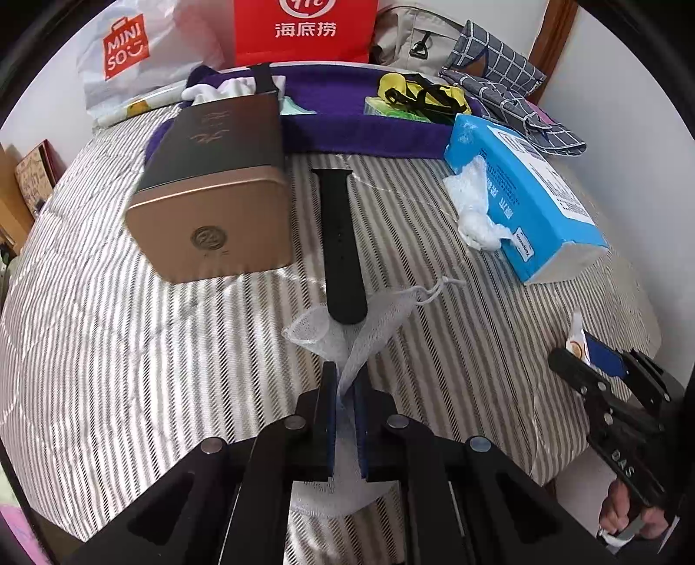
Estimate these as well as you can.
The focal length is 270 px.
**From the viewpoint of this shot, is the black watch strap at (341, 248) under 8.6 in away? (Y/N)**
Y

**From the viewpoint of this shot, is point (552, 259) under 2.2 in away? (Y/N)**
N

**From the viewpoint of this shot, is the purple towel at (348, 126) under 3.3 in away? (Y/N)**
N

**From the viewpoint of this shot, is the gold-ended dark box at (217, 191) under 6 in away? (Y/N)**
Y

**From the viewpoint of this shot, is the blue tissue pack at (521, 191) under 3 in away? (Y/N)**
N

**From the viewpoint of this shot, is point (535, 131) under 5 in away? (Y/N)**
N

